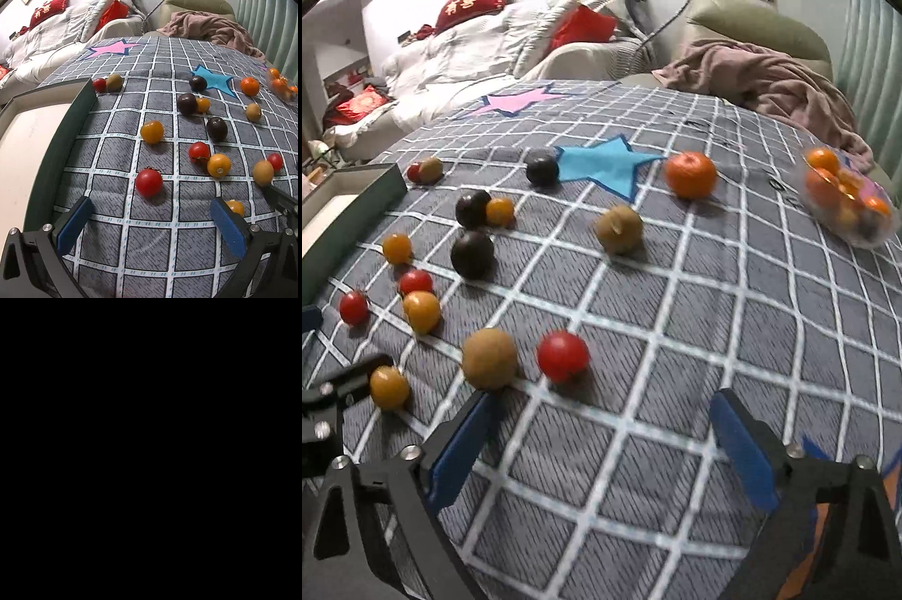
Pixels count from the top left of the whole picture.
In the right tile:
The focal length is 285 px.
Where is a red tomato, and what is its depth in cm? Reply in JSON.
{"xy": [561, 356], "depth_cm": 11.0}
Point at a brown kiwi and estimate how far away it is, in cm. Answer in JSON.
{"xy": [489, 358], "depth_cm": 10.7}
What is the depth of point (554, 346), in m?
0.112
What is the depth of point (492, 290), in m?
0.150
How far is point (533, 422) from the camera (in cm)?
11.1
